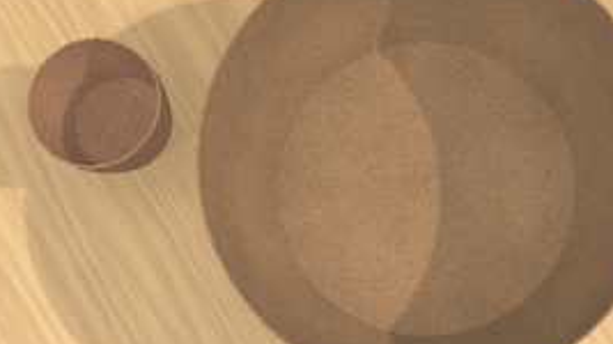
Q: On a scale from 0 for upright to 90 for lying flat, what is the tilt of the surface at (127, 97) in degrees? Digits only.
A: 90
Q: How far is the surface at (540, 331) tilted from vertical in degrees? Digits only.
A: 13
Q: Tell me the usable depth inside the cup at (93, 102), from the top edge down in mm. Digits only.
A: 64
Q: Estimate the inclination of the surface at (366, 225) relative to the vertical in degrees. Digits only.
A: 90
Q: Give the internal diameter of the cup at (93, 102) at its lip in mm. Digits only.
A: 68
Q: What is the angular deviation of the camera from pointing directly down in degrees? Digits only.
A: 9
